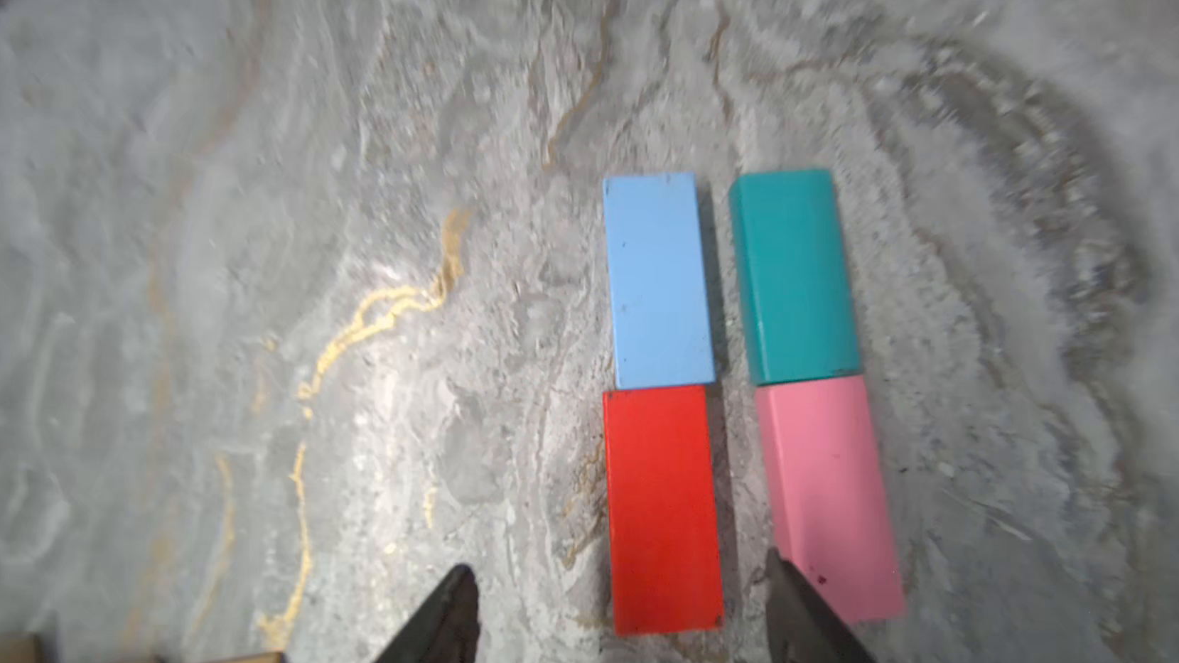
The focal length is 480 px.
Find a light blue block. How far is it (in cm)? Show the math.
Location: (658, 295)
Opposite edges: (651, 175), (666, 386)
Apparent size = sqrt((666 - 651)^2 + (386 - 175)^2) = 212 px
True size: about 5.8 cm
Distance from the camera = focal length * true size / apparent size = 480 * 5.8 / 212 = 13.1 cm
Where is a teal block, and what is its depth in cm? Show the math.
Location: (786, 224)
Opposite edges: (780, 172), (806, 379)
Apparent size = sqrt((806 - 780)^2 + (379 - 172)^2) = 209 px
True size: about 5.8 cm
Distance from the camera = focal length * true size / apparent size = 480 * 5.8 / 209 = 13.3 cm
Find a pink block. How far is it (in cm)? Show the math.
Location: (828, 504)
Opposite edges: (771, 511), (884, 492)
Apparent size = sqrt((884 - 771)^2 + (511 - 492)^2) = 115 px
True size: about 3.1 cm
Distance from the camera = focal length * true size / apparent size = 480 * 3.1 / 115 = 12.9 cm
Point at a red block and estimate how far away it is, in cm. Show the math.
Location: (663, 516)
Opposite edges: (609, 514), (714, 506)
Apparent size = sqrt((714 - 609)^2 + (514 - 506)^2) = 105 px
True size: about 2.9 cm
Distance from the camera = focal length * true size / apparent size = 480 * 2.9 / 105 = 13.3 cm
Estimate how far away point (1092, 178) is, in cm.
16.6
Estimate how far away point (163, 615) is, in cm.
13.3
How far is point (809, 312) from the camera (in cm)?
13.9
